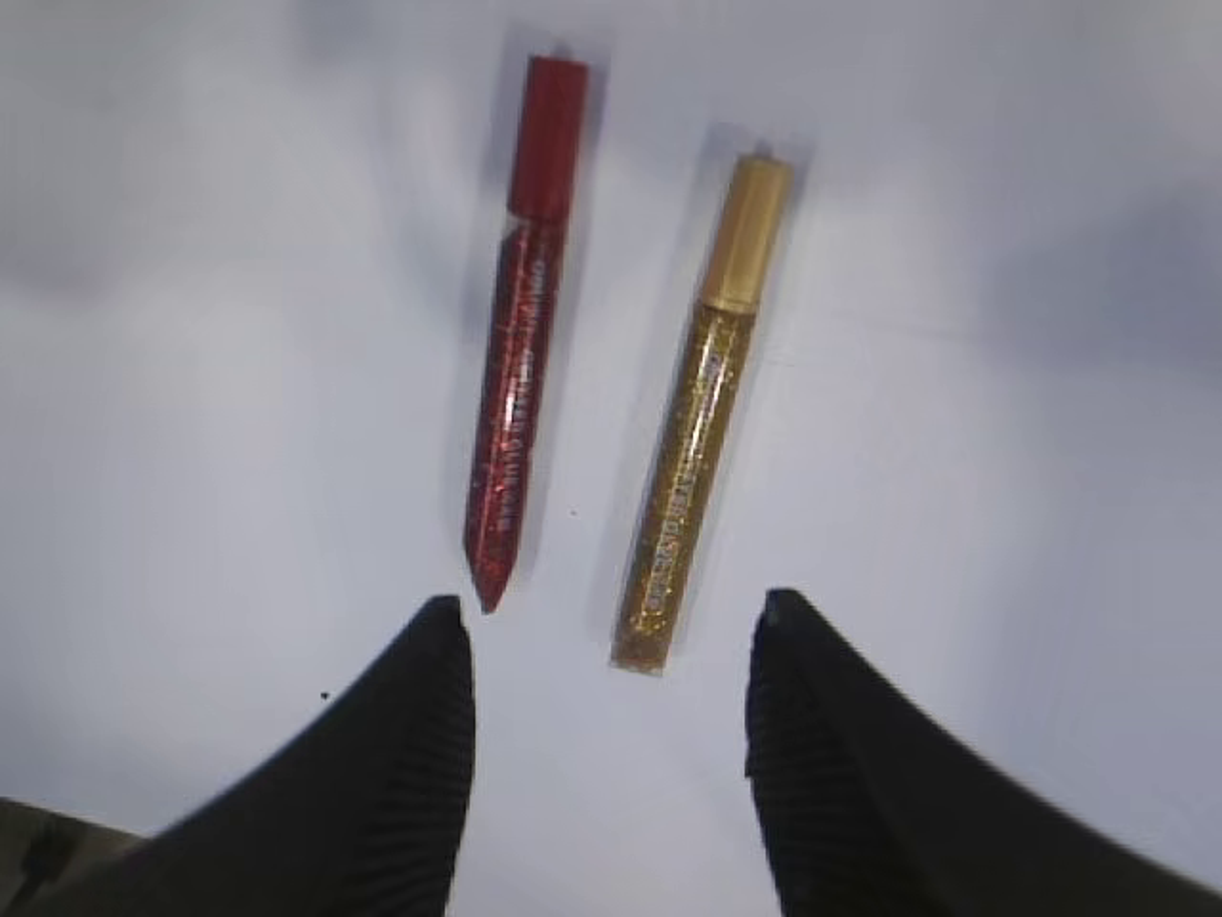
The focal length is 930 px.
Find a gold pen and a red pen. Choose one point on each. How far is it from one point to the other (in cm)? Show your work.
Gold pen: pixel (701, 419), depth ≈ 21.1 cm
Red pen: pixel (518, 446), depth ≈ 22.0 cm
Difference across the image ≈ 4.3 cm
Depth difference = 22.0 − 21.1 = 0.9 cm
Straight-line distance = √(difference across the image² + depth difference²) = √(4.3² + 0.9²) = 4.4 cm
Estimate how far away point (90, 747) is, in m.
0.278
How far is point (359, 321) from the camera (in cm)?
22.5
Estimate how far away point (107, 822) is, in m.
0.289
